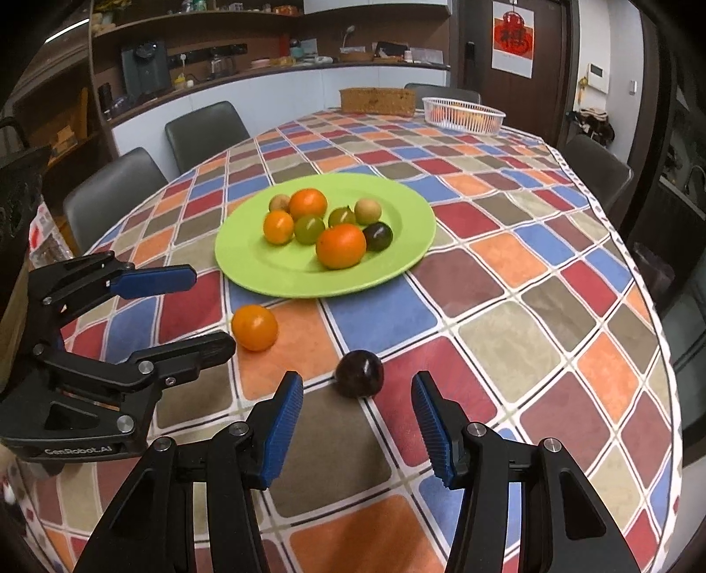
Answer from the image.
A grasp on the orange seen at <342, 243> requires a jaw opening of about 4 centimetres.
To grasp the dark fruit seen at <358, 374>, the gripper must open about 3 centimetres.
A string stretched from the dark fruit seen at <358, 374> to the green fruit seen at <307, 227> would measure 15 centimetres.
